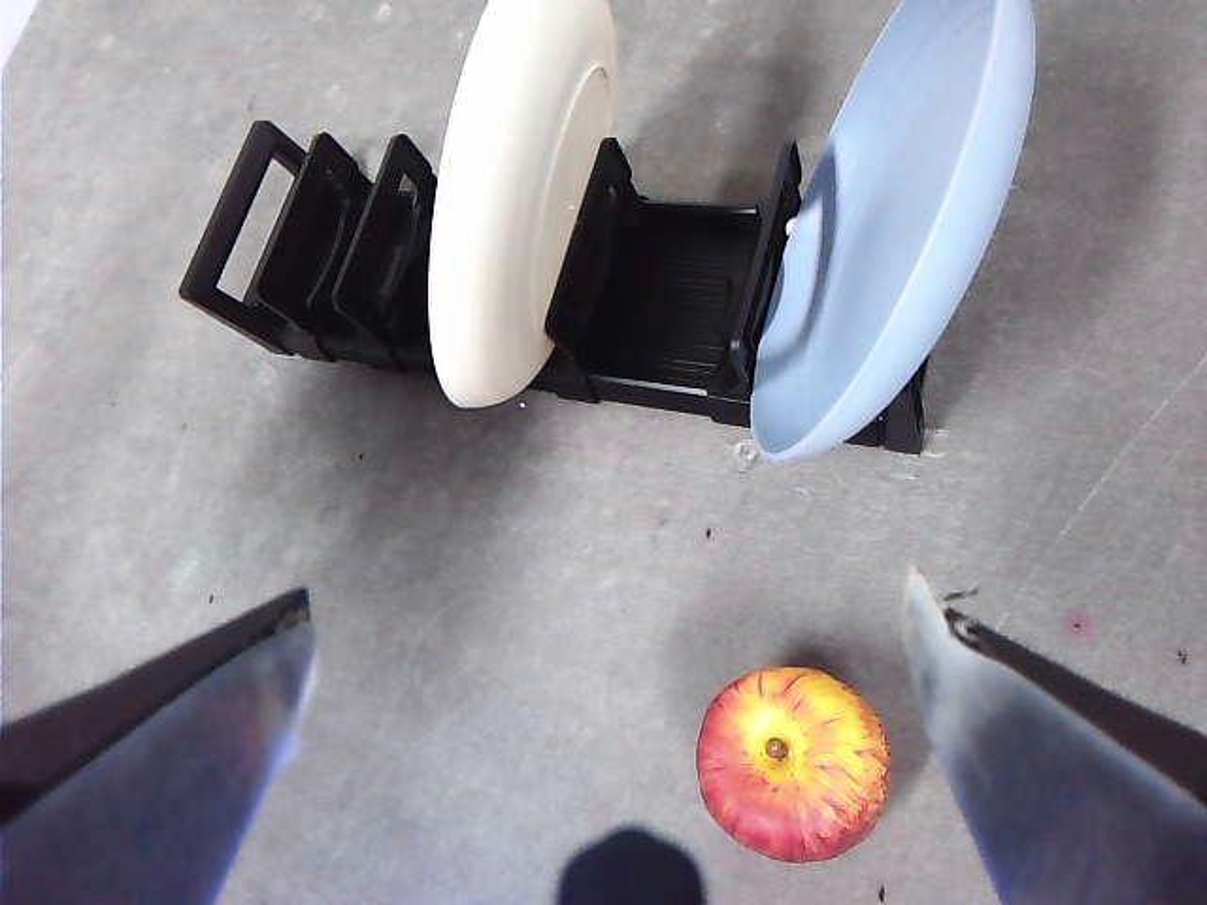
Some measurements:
Is the apple narrow enough to fit between fingers that open to 0.03m? Format: JSON
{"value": false}
What 3D move in camera directions (left/right, up/down, forward/back) takes the apple located at 794,749 to the position of the blue plate located at 953,114? I need it in m. Use signs: + is right and up and forward. Format: JSON
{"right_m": 0.038, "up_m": 0.212, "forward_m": -0.049}
